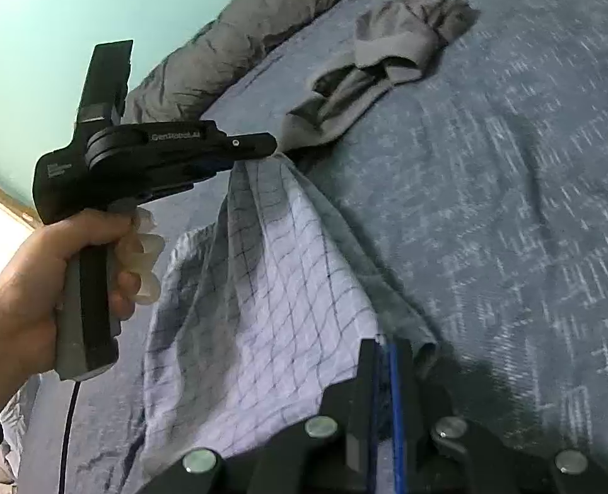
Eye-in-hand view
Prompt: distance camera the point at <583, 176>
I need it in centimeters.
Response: 12.9 centimeters.

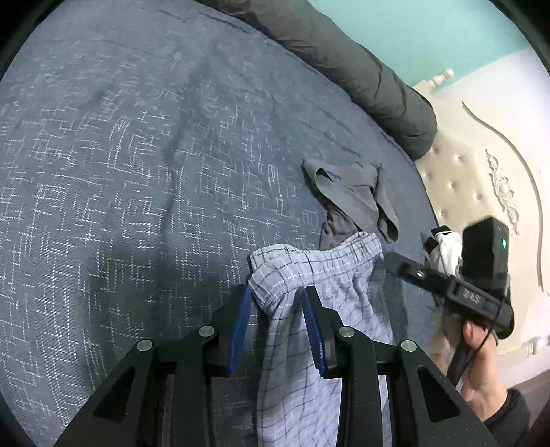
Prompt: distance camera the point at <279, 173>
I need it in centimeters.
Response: 19.6 centimeters.

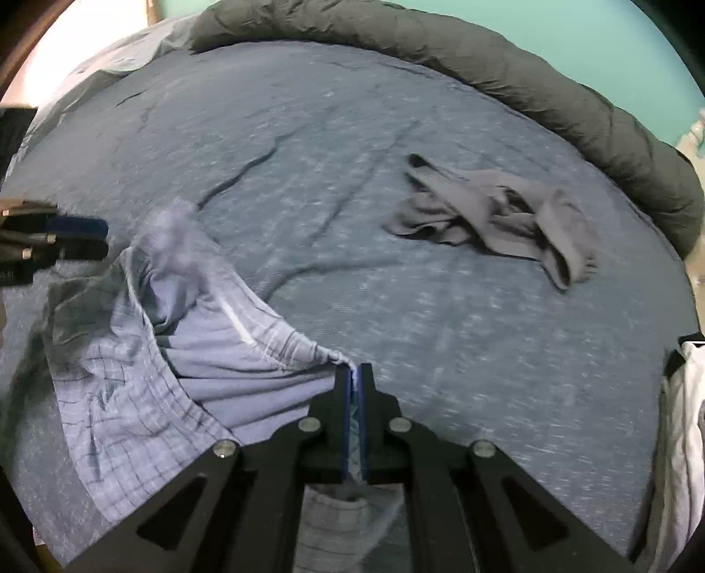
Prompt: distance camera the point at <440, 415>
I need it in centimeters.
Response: 14.6 centimeters.

